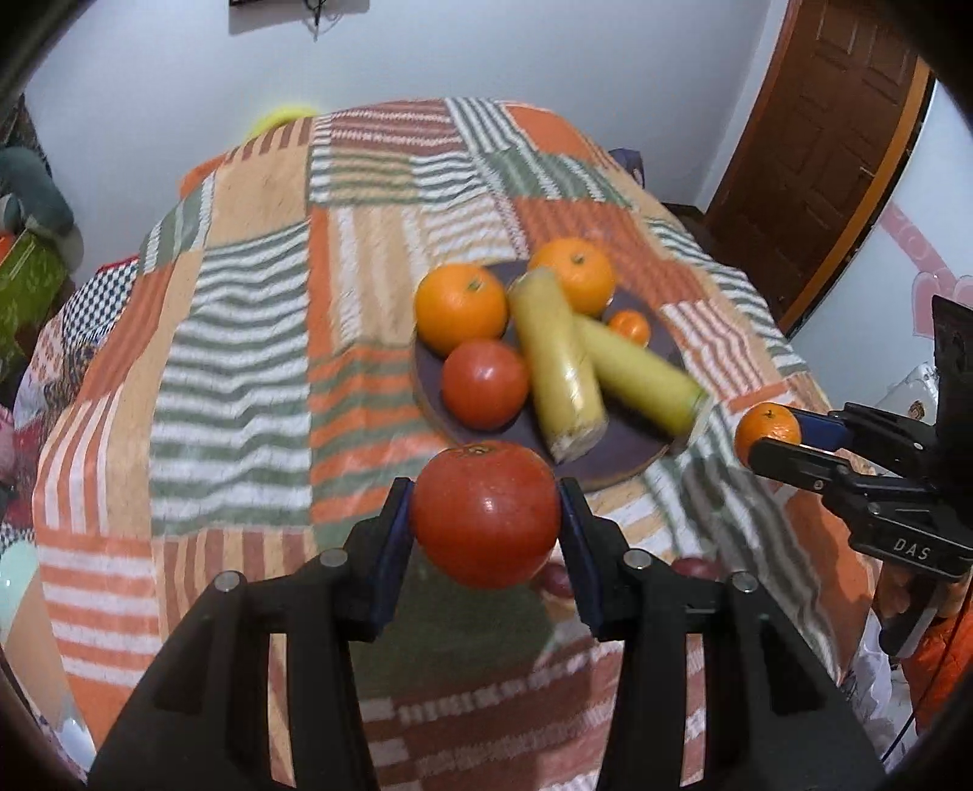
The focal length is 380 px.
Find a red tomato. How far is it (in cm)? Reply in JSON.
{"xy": [484, 509], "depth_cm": 9.1}
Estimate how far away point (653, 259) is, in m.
0.34
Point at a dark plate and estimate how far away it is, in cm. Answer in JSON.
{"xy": [633, 443], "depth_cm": 21.7}
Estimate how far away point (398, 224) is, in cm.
33.8
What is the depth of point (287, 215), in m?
0.31
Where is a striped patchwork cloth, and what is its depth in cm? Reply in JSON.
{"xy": [231, 413], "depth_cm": 20.9}
